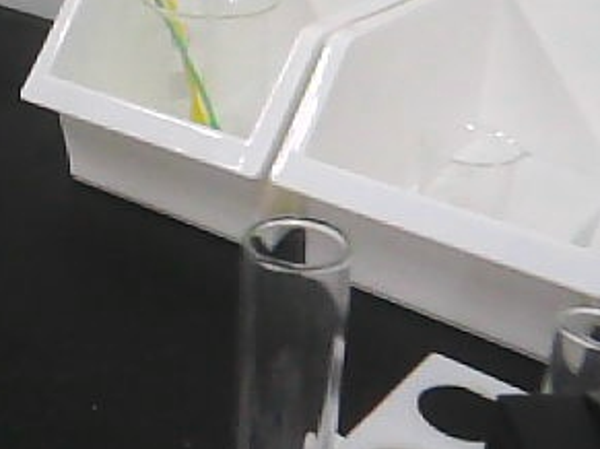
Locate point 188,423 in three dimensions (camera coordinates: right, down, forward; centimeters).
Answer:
(-4.6, 8.2, 42.2)

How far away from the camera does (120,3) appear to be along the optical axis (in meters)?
0.55

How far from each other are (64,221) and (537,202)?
0.27 m

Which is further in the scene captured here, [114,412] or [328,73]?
[328,73]

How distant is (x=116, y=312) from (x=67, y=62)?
0.462 feet

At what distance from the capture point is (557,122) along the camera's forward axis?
61.9 centimetres

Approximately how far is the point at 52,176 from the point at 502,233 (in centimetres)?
30.9

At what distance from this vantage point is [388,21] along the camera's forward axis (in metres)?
0.51

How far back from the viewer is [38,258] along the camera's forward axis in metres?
0.53

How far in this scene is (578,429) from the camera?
103mm

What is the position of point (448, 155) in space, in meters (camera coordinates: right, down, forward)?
(0.081, -0.038, 0.567)

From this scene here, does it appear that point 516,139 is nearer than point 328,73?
No

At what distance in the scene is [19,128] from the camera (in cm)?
67.4

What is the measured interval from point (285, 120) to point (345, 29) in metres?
0.06

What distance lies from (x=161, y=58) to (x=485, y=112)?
19.1cm

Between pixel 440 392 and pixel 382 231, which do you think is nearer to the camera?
pixel 440 392

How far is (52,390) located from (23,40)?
451 mm

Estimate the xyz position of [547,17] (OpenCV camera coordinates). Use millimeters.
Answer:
(146, -123, 613)

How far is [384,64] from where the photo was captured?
506 millimetres

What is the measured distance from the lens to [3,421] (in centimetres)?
41.1

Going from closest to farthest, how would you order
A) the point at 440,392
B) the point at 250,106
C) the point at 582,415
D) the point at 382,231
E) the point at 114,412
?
the point at 582,415 → the point at 440,392 → the point at 114,412 → the point at 382,231 → the point at 250,106

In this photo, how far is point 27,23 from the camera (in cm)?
84.2

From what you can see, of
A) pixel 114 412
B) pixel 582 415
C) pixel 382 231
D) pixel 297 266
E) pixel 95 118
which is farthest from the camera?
pixel 95 118
